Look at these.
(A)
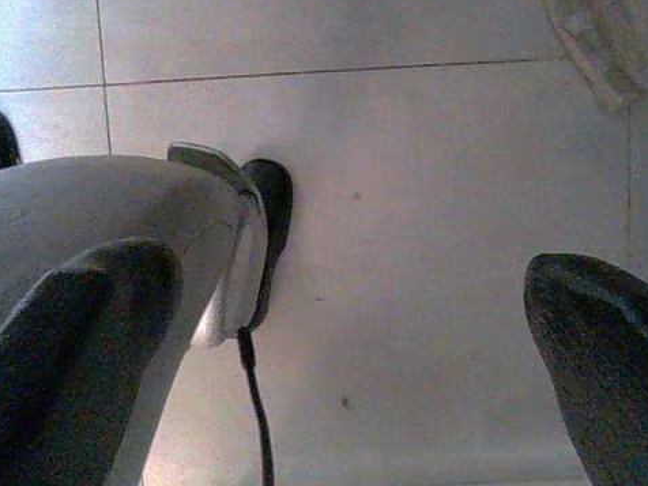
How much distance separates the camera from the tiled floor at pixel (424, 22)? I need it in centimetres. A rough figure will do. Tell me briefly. 57 centimeters.
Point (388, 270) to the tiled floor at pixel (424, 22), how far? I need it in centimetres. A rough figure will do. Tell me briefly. Best guess: 27 centimeters.
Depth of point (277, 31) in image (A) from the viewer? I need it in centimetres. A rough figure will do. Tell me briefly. Depth: 57 centimeters.
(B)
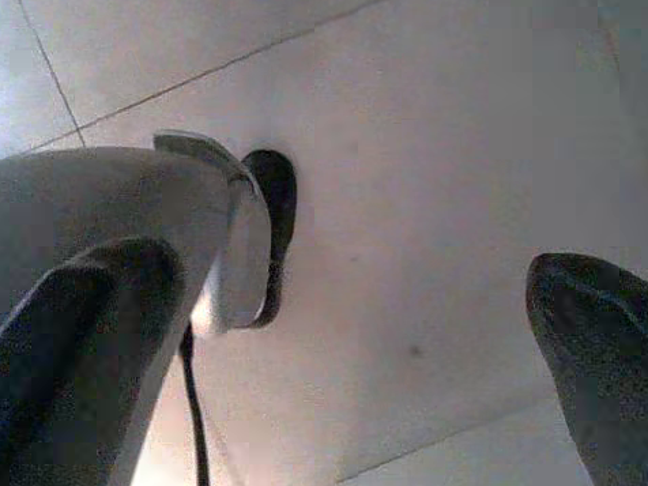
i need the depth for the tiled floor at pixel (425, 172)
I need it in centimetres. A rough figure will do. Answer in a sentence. The camera is 60 centimeters from the tiled floor at pixel (425, 172).
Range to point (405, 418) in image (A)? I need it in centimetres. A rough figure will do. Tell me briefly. Maybe 66 centimeters.
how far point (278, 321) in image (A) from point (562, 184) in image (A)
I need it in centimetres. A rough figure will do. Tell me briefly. About 35 centimeters.
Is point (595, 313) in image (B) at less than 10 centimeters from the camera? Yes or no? Yes.
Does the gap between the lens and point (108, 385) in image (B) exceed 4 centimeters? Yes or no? Yes.
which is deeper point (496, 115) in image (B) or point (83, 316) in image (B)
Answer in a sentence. It's point (496, 115) in image (B).
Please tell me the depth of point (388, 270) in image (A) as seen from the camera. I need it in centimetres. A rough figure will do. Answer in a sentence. The depth is 63 centimeters.
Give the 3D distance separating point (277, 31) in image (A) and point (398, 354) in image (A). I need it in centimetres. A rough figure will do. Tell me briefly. Roughly 38 centimeters in a straight line.
